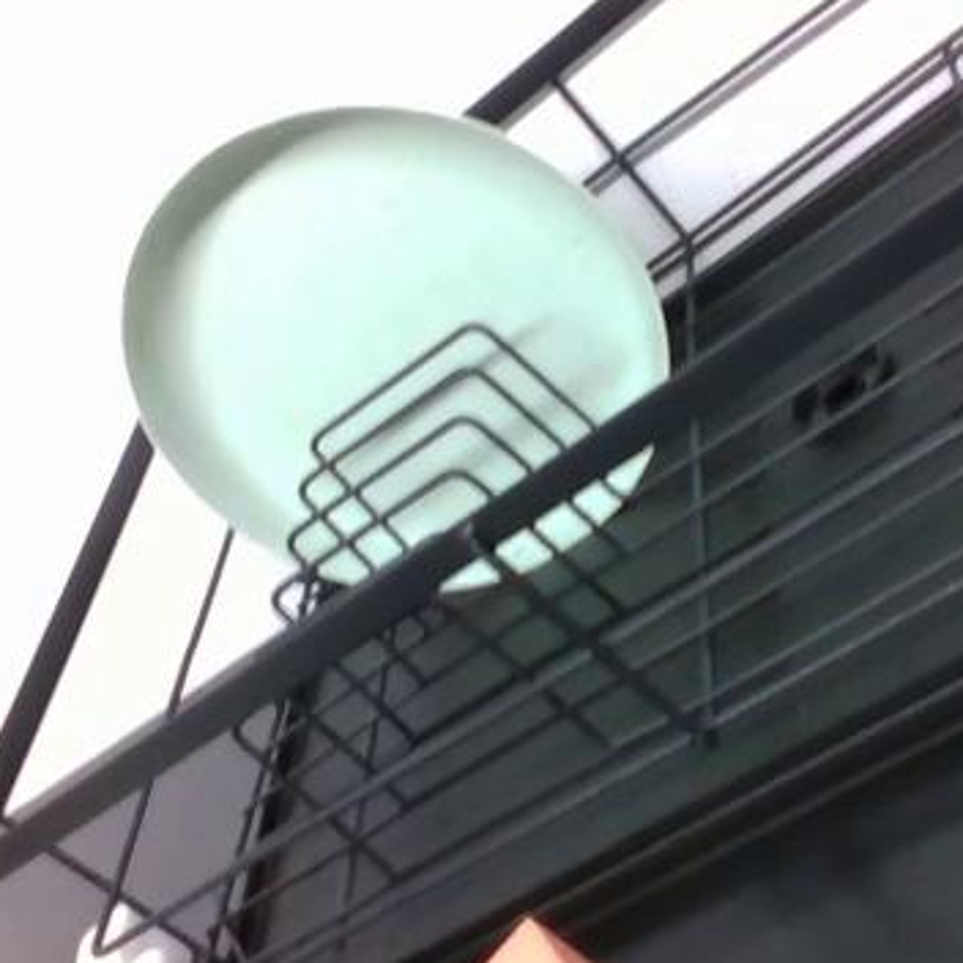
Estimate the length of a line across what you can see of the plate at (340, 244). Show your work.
True size ≈ 18.0 cm
Edges: (166, 456), (566, 177)
Size in pixels = √((566 − 166)² + (456 − 177)²) = 488 px
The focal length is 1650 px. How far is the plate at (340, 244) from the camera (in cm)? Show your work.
Depth = focal length × true size ÷ size in pixels = 1650 × 18.0 ÷ 488 = 60.9 cm
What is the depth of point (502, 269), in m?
0.603
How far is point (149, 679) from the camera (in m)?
0.837
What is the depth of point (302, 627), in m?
0.467
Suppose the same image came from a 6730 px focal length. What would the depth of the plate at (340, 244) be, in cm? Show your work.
Depth = focal length × true size ÷ size in pixels = 6730 × 18.0 ÷ 488 = 248.2 cm
